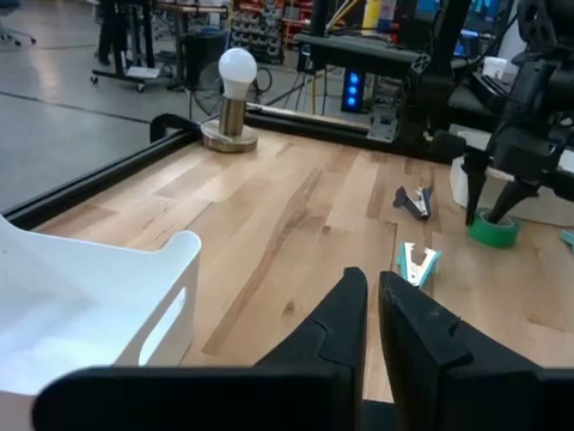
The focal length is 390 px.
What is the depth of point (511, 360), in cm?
5.9
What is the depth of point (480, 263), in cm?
45.1
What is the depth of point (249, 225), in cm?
45.4
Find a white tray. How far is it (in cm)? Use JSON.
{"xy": [68, 304], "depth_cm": 31.8}
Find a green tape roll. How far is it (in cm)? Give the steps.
Location: (496, 235)
Edge pixels: (473, 222), (515, 238)
Size in pixels = √((515 - 473)² + (238 - 222)²) = 45 px
Actual size ≈ 5.6 cm
Depth = focal length × actual size / size in pixels = 390 × 5.6 / 45 = 48.5 cm
